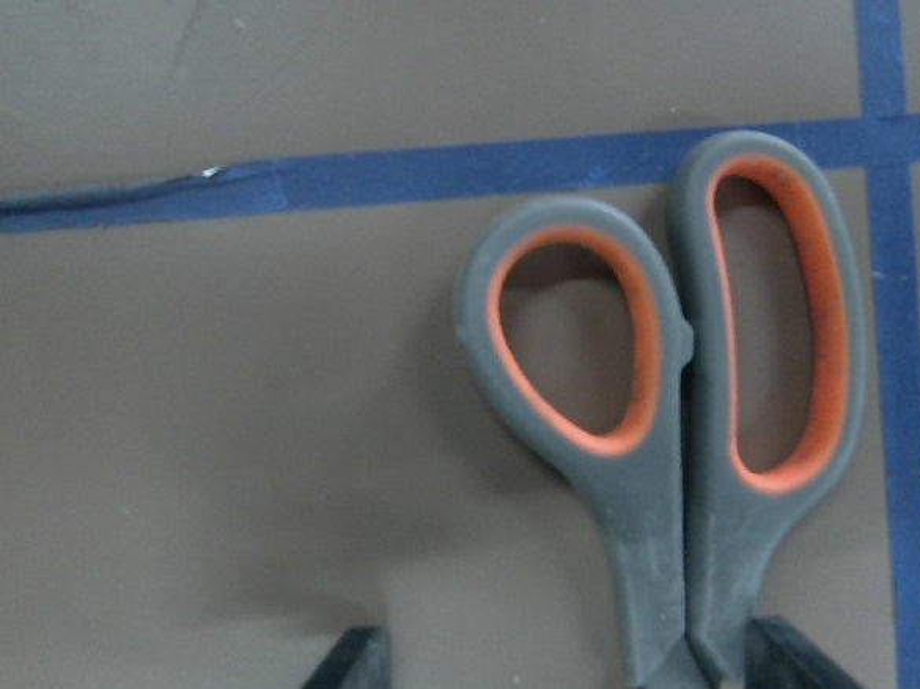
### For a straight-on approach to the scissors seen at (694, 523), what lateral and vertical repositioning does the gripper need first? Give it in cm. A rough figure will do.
In the wrist camera view, aligning the jaws with the scissors seen at (694, 523) takes a move of 2 cm to the right and 3 cm up.

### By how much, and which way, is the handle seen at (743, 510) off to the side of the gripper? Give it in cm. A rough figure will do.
The lateral shift required before the jaws line up with the handle seen at (743, 510) is 3 cm to the right.

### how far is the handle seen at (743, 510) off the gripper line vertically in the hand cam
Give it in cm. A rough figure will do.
In the eye-in-hand camera, the up/down gap between the gripper's aim and the handle seen at (743, 510) is 4 cm up.

